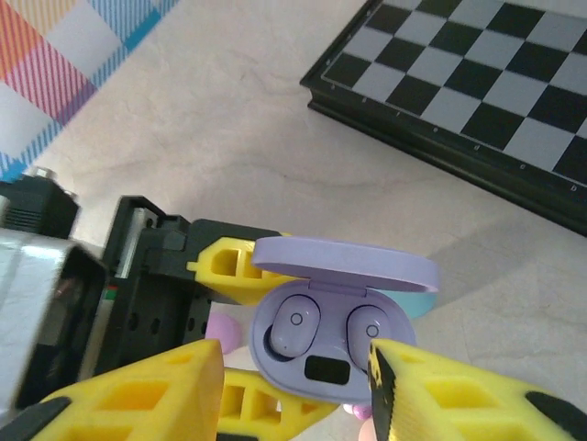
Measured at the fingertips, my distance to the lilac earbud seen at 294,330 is 0.031 m.
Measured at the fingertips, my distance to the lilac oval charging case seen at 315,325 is 0.032 m.
